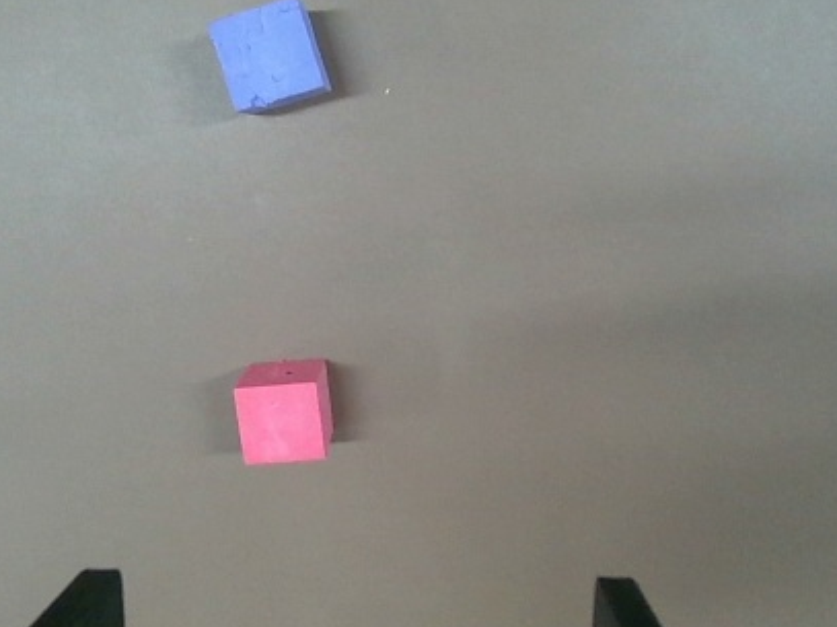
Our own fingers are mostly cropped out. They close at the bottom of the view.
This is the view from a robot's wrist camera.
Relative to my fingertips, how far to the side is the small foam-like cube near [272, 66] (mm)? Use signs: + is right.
-79
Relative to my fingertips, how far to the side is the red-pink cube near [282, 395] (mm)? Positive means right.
-80
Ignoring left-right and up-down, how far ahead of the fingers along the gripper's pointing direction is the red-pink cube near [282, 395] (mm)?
402
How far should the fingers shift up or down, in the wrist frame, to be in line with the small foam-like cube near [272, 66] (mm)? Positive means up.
196
